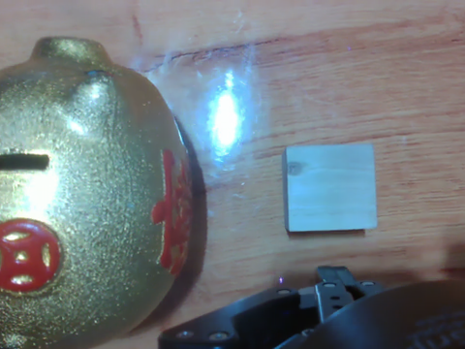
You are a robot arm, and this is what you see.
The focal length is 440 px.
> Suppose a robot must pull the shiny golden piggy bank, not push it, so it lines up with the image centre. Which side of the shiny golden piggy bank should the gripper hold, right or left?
right
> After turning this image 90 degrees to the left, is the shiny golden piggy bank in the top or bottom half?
bottom
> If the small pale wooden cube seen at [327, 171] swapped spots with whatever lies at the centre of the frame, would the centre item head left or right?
right
